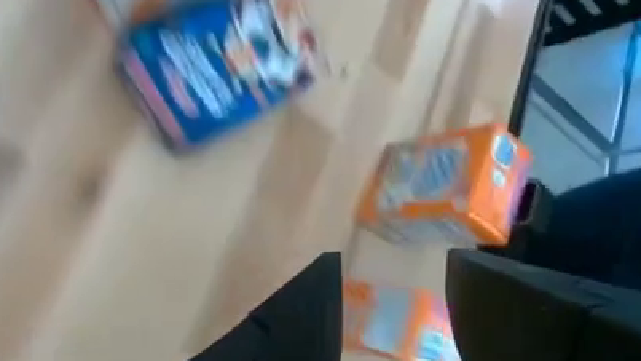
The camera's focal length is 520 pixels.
* **camera range to the spot at (418, 166):** 389 millimeters
* **less depth (the spot at (155, 297) vs the spot at (289, 349)):** The spot at (289, 349)
* **depth of the spot at (47, 16):** 308 millimeters
* **camera-to-spot at (161, 251) distance:** 335 millimeters
* **the spot at (110, 288) z-depth:** 317 millimeters
* **the spot at (90, 8) depth value:** 321 millimeters
